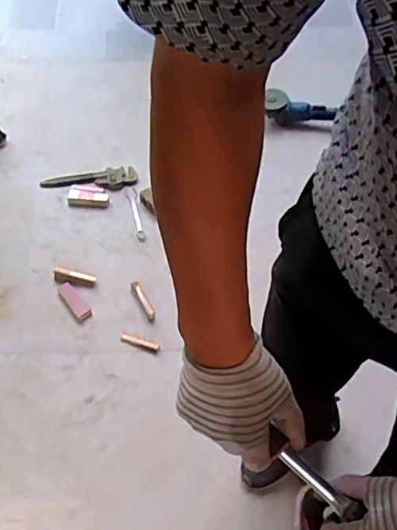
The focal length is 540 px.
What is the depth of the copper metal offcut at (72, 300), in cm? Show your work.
Edge pixels: (61, 283), (86, 320)
Real span parallel to the image plane ≈ 12.2 cm
Span in the image = √((86 - 61)² + (320 - 283)²) = 45 px
Distance from the camera = focal length · real span / span in the image = 540 · 12.2 / 45 = 146.4 cm
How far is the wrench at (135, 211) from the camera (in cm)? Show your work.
Edge pixels: (129, 187), (144, 241)
Real span parallel to the image plane ≈ 17.1 cm
Span in the image = √((144 - 129)² + (241 - 187)²) = 56 px
Distance from the camera = focal length · real span / span in the image = 540 · 17.1 / 56 = 164.9 cm
